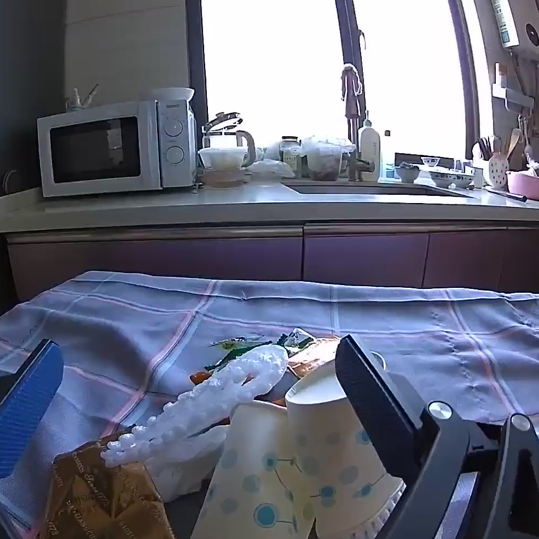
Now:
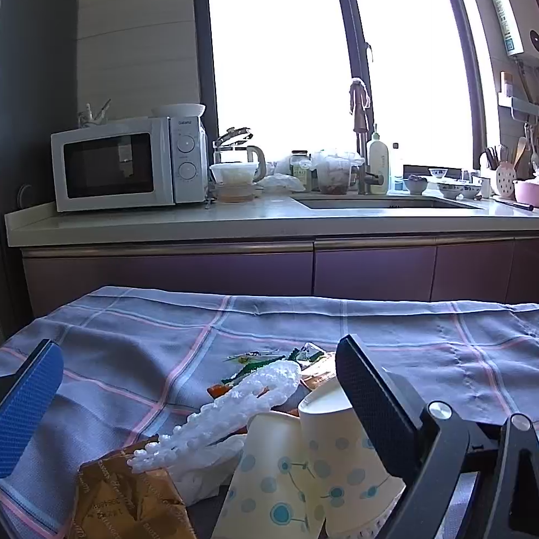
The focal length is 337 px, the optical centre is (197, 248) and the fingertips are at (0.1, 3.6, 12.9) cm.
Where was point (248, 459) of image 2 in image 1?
[230, 455]
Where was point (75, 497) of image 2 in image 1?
[48, 492]
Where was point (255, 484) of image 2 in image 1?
[237, 482]
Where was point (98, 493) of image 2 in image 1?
[71, 488]
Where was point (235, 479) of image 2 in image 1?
[215, 476]
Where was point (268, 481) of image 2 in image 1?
[252, 480]
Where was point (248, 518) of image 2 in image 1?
[229, 520]
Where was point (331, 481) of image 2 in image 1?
[322, 479]
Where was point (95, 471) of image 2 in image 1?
[69, 464]
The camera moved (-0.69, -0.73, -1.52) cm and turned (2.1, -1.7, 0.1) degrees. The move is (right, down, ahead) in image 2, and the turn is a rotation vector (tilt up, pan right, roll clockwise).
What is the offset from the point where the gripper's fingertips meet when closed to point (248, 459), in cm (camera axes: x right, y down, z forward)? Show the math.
In image 1: (230, 455)
Lens distortion: too large to triangulate
Estimated depth ≈ 14.5 cm
Right of the camera ≈ 2.6 cm
Down from the camera ≈ 10.7 cm
From the fingertips = (right, down, depth) - fingertips = (2.6, 10.7, 14.5) - (0.1, 3.6, 12.9) = (2.5, 7.1, 1.6) cm
If I closed now, would that point be between the fingertips? no
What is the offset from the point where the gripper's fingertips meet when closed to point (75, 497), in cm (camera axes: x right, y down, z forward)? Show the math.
In image 1: (48, 492)
Lens distortion: too large to triangulate
Estimated depth ≈ 16.5 cm
Right of the camera ≈ -8.0 cm
Down from the camera ≈ 16.3 cm
From the fingertips = (right, down, depth) - fingertips = (-8.0, 16.3, 16.5) - (0.1, 3.6, 12.9) = (-8.1, 12.7, 3.6) cm
If I closed now, would that point be between the fingertips? no
